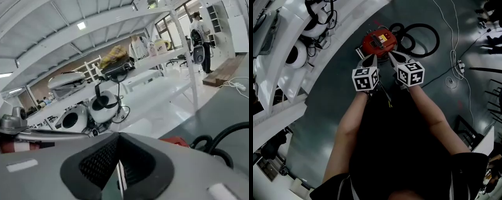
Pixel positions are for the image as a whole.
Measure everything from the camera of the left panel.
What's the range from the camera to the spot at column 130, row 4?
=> 94.3 cm
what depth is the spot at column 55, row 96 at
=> 81.7 cm
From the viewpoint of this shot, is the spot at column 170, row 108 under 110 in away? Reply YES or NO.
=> YES
